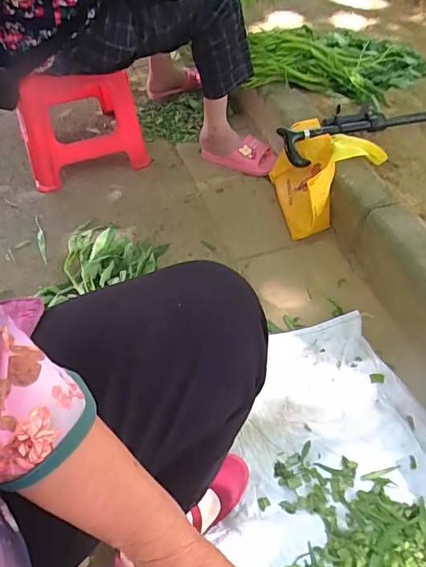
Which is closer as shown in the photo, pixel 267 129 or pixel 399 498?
pixel 399 498

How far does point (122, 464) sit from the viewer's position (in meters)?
0.280

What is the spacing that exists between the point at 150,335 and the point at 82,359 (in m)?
0.061

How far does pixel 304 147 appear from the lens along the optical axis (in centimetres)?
106.0

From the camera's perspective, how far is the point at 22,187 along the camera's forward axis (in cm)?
119.2

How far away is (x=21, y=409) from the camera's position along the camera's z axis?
261mm

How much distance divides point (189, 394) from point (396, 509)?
47.2 cm

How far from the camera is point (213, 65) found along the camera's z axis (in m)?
1.067

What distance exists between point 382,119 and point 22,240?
35.19 inches

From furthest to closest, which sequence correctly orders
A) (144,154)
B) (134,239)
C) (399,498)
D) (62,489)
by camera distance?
(144,154) > (134,239) > (399,498) > (62,489)

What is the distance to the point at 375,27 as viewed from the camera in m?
1.490

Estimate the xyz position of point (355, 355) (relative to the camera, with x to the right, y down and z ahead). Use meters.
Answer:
(0.265, 0.133, 0.861)

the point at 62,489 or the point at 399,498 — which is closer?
the point at 62,489

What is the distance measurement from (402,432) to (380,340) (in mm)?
201

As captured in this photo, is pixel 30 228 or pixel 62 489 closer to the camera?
pixel 62 489

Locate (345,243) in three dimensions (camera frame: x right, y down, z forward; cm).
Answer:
(29.4, -9.0, 103.0)

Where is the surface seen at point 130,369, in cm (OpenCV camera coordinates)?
(-7.1, 7.4, 39.5)

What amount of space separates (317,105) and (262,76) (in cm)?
16.6

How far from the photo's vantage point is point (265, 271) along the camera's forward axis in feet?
3.313

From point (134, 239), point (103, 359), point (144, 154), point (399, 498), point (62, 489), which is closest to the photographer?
point (62, 489)

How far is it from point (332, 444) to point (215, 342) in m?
0.449

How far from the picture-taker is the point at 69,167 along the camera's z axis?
117.8cm

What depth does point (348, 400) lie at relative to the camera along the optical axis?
0.804 metres
